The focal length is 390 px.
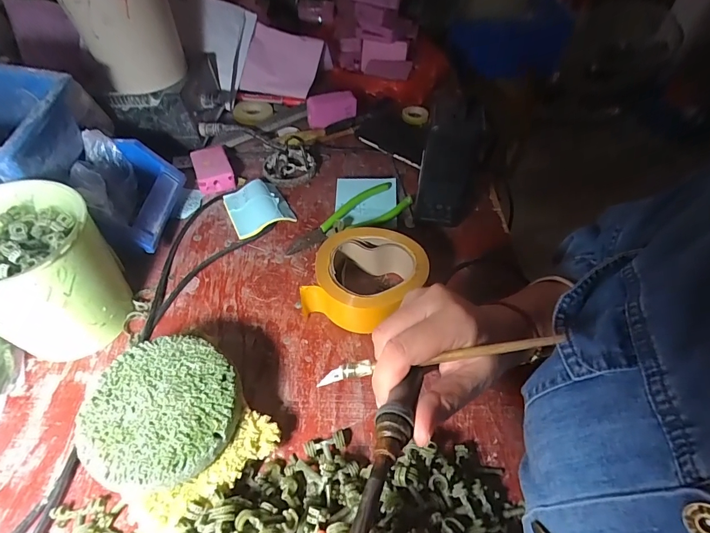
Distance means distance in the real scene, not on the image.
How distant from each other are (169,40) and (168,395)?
0.428 m

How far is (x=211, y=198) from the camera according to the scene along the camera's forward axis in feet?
1.633

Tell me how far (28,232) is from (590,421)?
0.436 metres

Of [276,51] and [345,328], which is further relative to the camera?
[276,51]

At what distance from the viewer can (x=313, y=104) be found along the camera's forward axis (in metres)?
0.559

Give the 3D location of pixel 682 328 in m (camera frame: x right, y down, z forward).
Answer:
(0.173, 0.033, 0.205)

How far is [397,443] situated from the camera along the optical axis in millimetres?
203

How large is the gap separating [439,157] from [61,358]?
419 millimetres

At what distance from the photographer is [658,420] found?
0.634 ft

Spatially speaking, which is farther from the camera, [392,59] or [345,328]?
[392,59]

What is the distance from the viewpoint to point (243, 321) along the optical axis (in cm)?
38.2

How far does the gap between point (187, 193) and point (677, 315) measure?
0.497 m

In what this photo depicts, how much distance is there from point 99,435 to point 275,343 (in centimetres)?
15.1

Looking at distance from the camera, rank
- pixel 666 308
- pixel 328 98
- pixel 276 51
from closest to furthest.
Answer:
pixel 666 308
pixel 328 98
pixel 276 51

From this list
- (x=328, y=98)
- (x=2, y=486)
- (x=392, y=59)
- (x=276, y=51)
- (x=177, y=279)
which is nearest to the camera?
(x=2, y=486)

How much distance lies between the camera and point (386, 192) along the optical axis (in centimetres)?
48.9

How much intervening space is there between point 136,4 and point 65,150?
0.567ft

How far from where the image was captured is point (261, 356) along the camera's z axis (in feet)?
1.176

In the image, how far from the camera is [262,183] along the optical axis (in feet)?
1.613

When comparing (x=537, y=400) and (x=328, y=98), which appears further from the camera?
(x=328, y=98)

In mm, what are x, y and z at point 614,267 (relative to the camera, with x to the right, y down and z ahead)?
(181, 1, 270)

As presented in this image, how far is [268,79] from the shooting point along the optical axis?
0.623 meters

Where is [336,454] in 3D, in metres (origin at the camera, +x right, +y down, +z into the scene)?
(-0.014, 0.146, 0.301)
